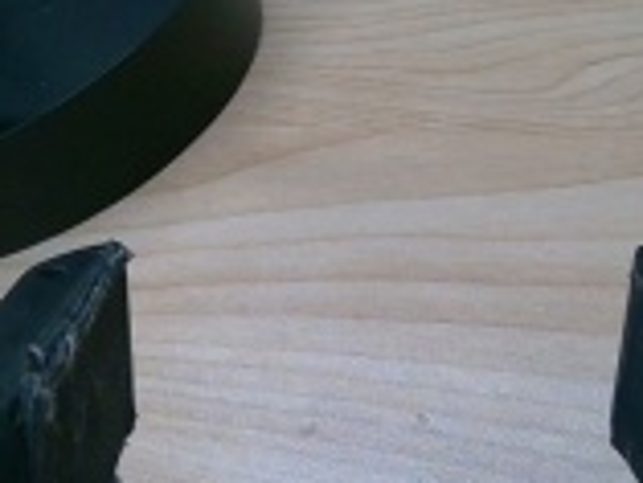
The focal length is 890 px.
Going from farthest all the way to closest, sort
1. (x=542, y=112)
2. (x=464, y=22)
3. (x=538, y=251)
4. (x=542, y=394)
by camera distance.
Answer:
(x=464, y=22) → (x=542, y=112) → (x=538, y=251) → (x=542, y=394)

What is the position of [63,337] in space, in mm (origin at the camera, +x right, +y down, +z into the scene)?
(-23, 9, 80)

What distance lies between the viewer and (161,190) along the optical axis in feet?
0.691

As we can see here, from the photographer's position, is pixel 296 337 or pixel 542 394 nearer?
pixel 542 394

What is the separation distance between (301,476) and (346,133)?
8.9cm

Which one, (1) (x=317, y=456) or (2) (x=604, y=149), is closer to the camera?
(1) (x=317, y=456)

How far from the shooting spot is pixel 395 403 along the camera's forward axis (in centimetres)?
15.3

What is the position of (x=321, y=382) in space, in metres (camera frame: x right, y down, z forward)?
(0.000, 0.026, 0.160)

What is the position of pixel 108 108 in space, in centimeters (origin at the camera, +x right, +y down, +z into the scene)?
(-4.8, -3.0, 20.0)

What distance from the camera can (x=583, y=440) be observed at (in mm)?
139

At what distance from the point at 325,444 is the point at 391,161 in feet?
0.233

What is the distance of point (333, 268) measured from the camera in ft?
0.588

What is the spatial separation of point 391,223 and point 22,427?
122mm

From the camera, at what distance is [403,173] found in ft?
0.634

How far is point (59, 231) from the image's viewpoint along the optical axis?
21.0 cm

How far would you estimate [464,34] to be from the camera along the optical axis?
22.3 cm

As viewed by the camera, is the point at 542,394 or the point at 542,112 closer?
the point at 542,394

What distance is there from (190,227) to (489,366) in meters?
0.078

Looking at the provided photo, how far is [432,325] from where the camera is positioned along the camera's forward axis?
0.533 ft

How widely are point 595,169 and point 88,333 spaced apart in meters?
0.123

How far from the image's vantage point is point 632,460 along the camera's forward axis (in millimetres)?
98

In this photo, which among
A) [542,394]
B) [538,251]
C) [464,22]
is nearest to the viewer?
[542,394]
